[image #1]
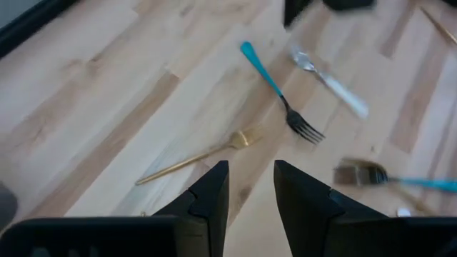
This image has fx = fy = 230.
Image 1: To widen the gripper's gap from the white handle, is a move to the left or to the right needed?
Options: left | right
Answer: left
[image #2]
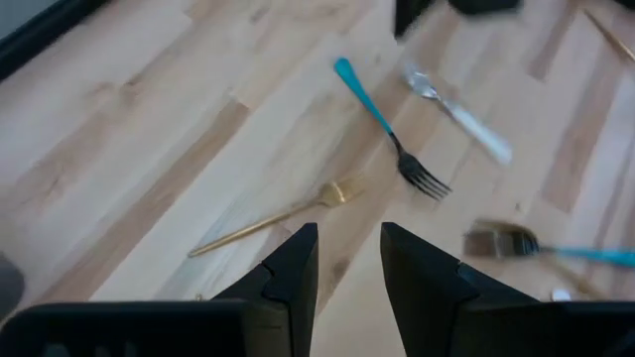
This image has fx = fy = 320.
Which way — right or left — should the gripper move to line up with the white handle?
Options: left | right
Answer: right
